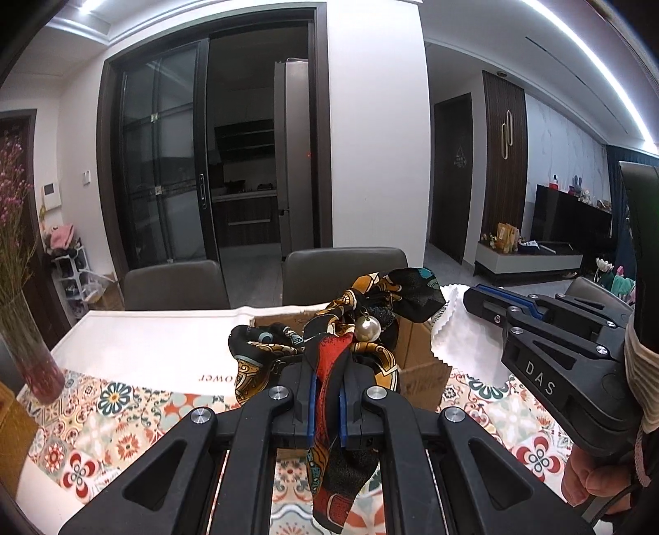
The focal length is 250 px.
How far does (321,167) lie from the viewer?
1.273 metres

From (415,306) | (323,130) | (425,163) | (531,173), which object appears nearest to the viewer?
(415,306)

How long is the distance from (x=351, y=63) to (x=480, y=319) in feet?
4.915

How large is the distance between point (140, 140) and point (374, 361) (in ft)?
6.109

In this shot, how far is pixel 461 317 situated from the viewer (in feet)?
0.516

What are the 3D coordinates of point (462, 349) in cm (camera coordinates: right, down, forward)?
(9.1, 4.6, 14.8)

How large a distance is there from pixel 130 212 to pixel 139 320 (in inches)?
49.62

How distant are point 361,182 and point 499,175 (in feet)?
6.136

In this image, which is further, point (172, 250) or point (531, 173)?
point (531, 173)

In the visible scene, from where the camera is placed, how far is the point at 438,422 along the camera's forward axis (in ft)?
0.222

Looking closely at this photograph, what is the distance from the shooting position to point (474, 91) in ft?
5.980

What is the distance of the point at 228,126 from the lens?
279.6 cm

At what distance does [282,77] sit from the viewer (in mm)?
1209

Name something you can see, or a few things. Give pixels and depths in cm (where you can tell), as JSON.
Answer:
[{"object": "open cardboard box", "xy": [416, 366], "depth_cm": 24.3}, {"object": "colourful tiled runner", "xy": [124, 424]}, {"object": "white cloth", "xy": [457, 325], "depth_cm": 15.6}]

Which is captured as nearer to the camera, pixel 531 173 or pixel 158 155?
pixel 158 155

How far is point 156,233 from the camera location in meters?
1.424

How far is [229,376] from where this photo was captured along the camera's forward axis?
16.96 inches

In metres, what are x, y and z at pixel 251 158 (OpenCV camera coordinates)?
(-1.046, -1.699, 3.153)
